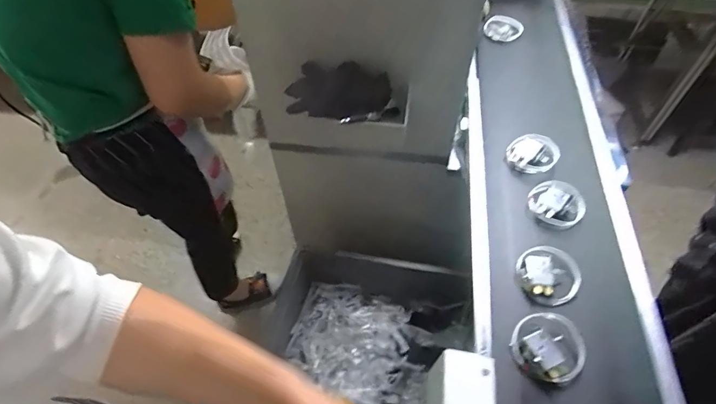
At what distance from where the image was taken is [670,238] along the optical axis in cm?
187.7

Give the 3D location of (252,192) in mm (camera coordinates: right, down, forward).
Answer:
(-508, -46, 2012)

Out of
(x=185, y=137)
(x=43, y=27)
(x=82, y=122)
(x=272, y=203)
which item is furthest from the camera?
(x=272, y=203)

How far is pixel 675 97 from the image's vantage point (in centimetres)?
176.4

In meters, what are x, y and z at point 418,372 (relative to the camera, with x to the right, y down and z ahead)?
(0.129, 0.364, 0.892)

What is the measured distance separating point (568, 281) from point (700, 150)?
5.537ft

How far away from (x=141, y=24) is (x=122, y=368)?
1.636 feet

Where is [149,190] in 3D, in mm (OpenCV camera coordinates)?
(-413, -22, 823)

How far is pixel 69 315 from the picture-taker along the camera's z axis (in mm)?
299

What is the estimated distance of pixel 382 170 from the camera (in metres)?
0.867

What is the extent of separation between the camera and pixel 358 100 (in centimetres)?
66.4

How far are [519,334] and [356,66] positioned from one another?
460 millimetres

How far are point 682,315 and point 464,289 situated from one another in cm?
38.9

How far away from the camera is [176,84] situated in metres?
0.663

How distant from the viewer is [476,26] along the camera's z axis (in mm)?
993

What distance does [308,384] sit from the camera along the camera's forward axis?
0.321 m

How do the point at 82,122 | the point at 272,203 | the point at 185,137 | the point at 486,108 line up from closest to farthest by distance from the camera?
the point at 82,122
the point at 185,137
the point at 486,108
the point at 272,203

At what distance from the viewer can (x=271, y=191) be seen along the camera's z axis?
1958mm

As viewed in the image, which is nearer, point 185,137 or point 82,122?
point 82,122

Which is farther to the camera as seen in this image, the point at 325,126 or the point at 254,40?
the point at 325,126

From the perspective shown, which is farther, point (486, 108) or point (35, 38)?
point (486, 108)

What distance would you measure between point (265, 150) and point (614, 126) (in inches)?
59.32

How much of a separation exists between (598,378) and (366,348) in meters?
0.479
